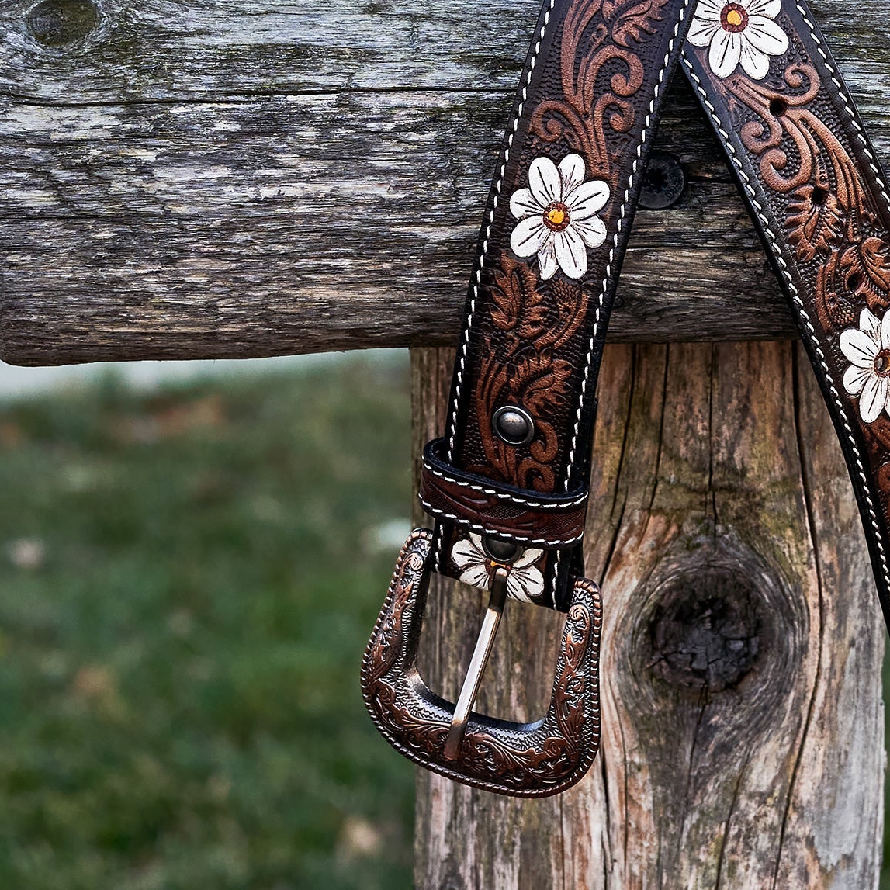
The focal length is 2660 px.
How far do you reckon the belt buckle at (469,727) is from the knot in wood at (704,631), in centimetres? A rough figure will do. 11
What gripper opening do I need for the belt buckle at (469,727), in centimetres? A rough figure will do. 7
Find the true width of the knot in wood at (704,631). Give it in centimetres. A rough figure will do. 4
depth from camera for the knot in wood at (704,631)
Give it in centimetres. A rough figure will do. 83
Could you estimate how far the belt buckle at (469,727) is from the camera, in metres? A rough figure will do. 0.74
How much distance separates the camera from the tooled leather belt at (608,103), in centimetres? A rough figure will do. 73
